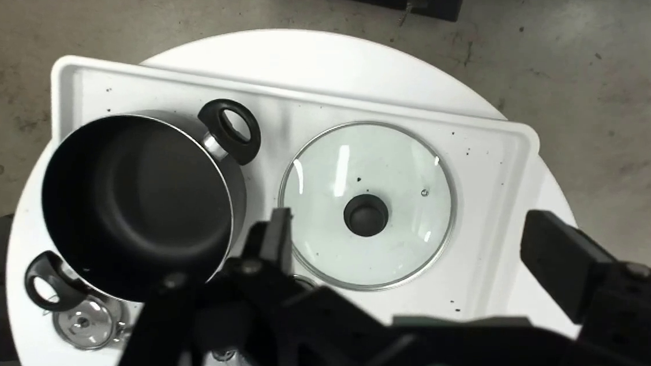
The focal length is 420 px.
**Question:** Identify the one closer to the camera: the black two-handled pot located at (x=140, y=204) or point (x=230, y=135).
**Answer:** That would be point (x=230, y=135).

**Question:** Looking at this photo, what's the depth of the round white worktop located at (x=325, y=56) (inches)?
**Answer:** Roughly 21.8 inches from the viewpoint.

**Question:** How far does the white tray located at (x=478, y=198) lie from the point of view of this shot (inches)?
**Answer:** The camera is 23.0 inches from the white tray located at (x=478, y=198).

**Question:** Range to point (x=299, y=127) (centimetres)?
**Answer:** Approximately 58.5 centimetres.

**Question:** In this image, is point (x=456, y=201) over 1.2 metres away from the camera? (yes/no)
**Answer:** no

